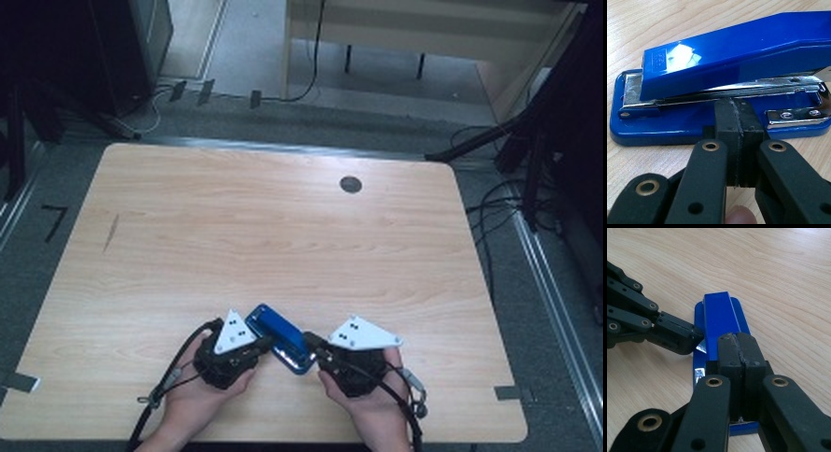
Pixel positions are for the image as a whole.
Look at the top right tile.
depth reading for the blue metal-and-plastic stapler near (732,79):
91 mm.
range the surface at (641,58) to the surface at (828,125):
135 mm.
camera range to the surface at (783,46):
86 mm.
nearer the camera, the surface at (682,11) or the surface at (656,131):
The surface at (656,131).
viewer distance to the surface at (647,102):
105 mm.
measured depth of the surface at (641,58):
148 mm.
